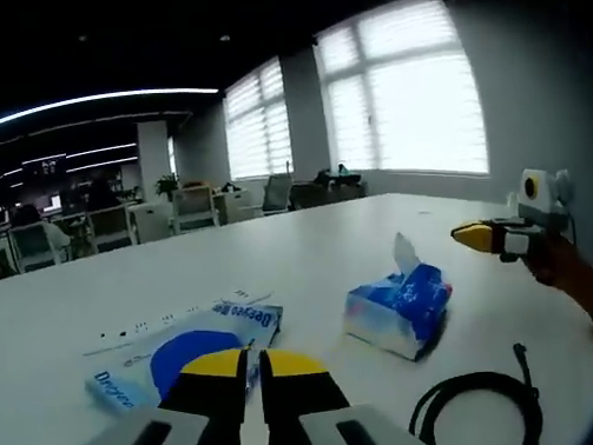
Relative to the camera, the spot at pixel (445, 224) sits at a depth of 0.76 meters.
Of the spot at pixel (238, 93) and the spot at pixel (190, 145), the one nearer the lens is the spot at pixel (238, 93).
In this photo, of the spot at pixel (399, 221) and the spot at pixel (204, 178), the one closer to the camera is the spot at pixel (399, 221).
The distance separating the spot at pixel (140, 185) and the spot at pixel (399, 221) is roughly 5.45 meters.
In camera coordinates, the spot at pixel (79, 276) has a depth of 0.45 meters.
